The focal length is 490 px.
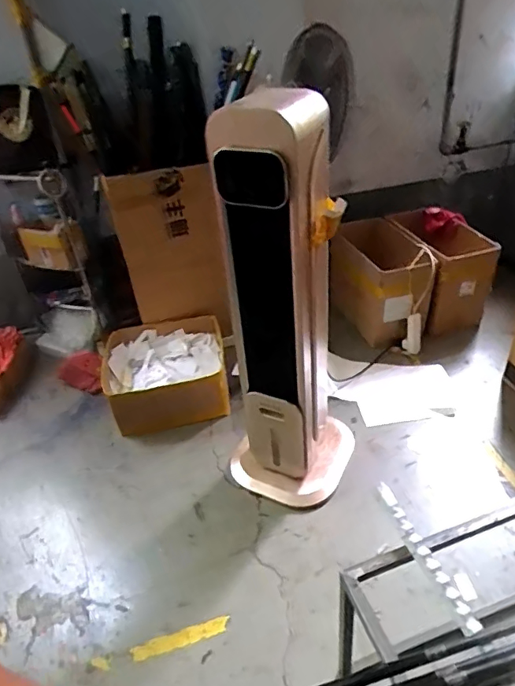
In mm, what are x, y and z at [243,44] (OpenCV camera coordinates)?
(-43, -943, 1549)

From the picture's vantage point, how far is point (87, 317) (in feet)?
6.88

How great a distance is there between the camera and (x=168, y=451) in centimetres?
175.0

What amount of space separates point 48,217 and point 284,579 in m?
1.57

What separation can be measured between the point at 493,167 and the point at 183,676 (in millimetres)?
2261

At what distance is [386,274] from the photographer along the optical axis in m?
1.92

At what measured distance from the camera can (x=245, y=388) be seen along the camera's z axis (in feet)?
4.84

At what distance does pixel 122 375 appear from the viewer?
195.2cm

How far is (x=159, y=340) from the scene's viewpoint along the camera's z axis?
2.02 metres

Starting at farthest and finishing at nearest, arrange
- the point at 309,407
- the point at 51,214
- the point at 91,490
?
the point at 51,214, the point at 91,490, the point at 309,407

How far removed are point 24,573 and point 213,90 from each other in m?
1.68

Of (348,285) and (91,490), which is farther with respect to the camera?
(348,285)

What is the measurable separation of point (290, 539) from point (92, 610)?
577 millimetres

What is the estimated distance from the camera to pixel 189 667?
1.21 meters

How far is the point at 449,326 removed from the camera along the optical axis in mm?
2128

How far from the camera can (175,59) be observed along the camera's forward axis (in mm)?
1570

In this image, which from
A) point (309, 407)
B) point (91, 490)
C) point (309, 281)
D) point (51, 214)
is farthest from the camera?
point (51, 214)

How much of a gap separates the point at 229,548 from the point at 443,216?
160.6 centimetres

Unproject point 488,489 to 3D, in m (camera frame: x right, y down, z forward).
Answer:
(0.704, 0.447, 1.495)

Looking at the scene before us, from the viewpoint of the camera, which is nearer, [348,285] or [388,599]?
[388,599]

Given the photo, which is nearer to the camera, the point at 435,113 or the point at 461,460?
the point at 461,460

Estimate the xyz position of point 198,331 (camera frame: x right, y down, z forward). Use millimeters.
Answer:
(-252, -48, 2078)

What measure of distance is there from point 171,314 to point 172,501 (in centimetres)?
85.0
